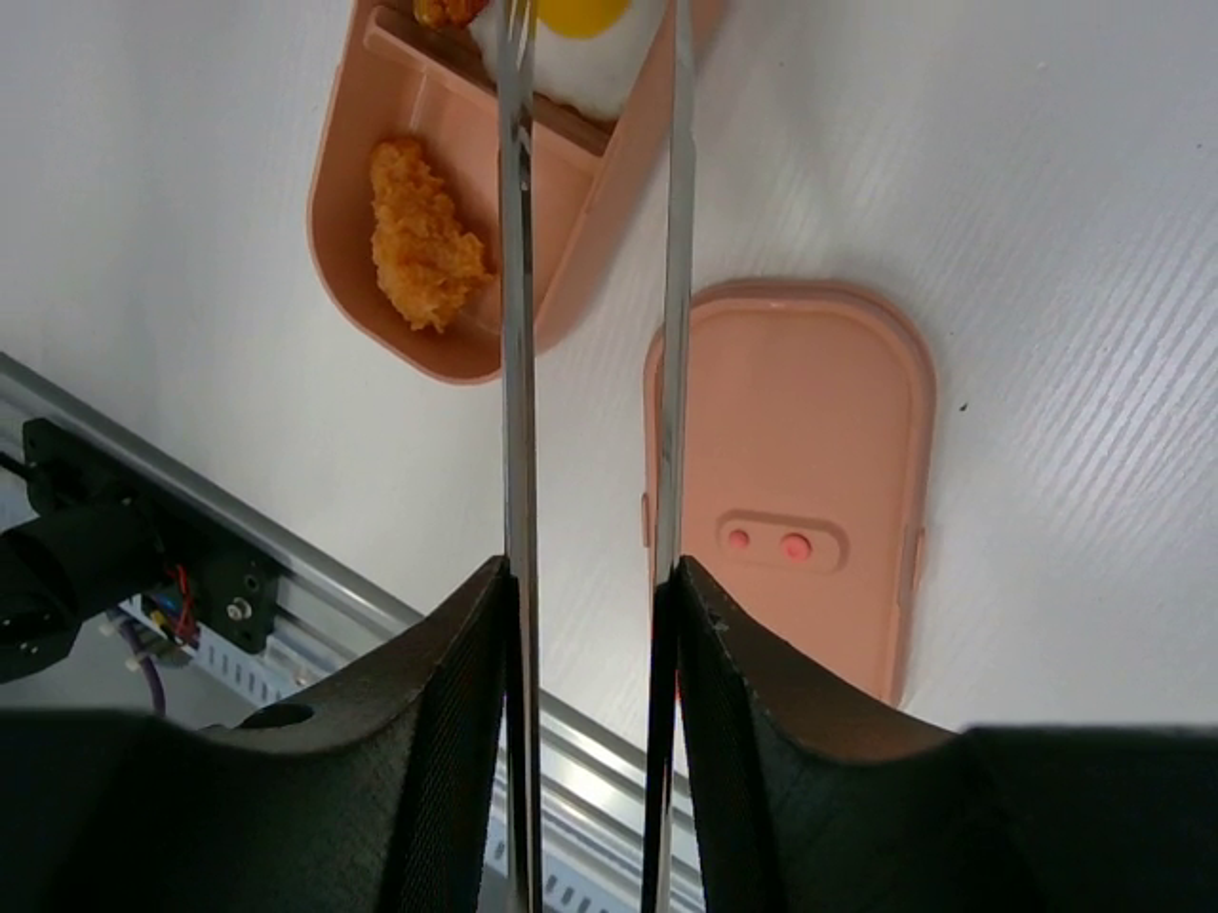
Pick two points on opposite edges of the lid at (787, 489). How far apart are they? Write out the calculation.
Actual size ≈ 8.4 cm
Edges: (685, 485), (923, 495)
Apparent size = sqrt((923 - 685)^2 + (495 - 485)^2) = 238 px
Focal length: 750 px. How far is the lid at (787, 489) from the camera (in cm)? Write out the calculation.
Distance = focal length * actual size / apparent size = 750 * 8.4 / 238 = 26.5 cm
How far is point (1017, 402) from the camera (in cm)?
23.6
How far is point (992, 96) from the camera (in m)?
0.21
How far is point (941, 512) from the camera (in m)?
0.26
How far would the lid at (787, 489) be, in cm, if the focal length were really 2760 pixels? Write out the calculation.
Distance = focal length * actual size / apparent size = 2760 * 8.4 / 238 = 97.4 cm
